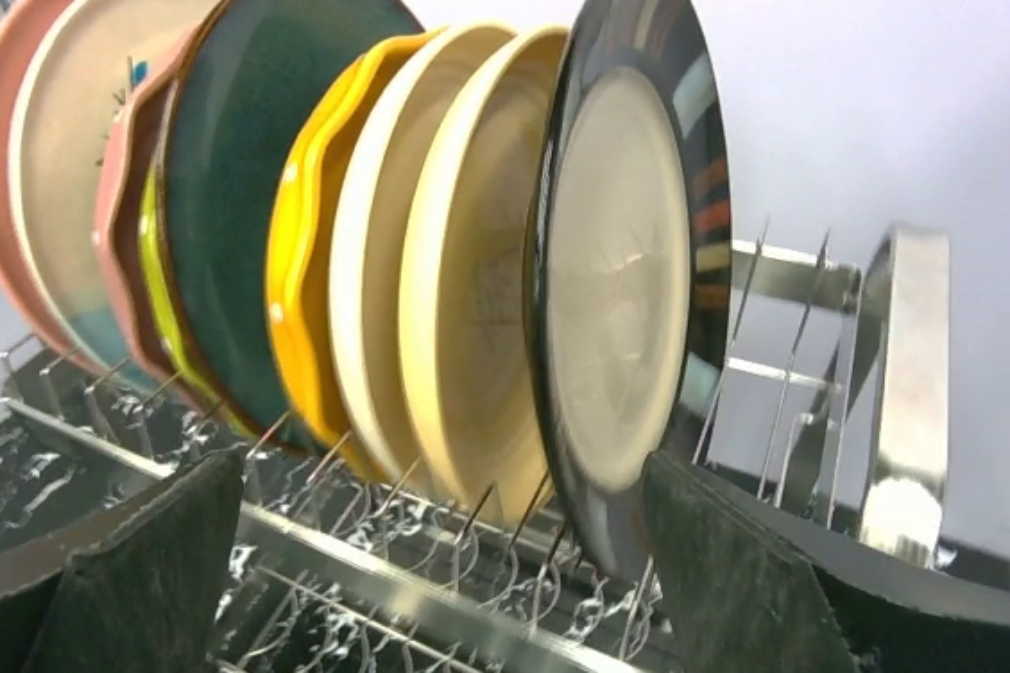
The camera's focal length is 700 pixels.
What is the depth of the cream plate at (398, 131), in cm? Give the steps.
Physical size: about 14.2 cm
Edge pixels: (356, 431), (444, 33)
Size in pixels = sqrt((444 - 356)^2 + (431 - 33)^2) = 408 px
Distance = focal length * physical size / size in pixels = 700 * 14.2 / 408 = 24.4 cm
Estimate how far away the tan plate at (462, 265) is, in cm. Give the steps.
Physical size: about 14.8 cm
Edge pixels: (466, 503), (488, 62)
Size in pixels = sqrt((488 - 466)^2 + (503 - 62)^2) = 442 px
Distance = focal length * physical size / size in pixels = 700 * 14.8 / 442 = 23.4 cm
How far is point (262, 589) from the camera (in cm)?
65.9
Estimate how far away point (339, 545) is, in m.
0.257
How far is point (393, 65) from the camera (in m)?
0.250
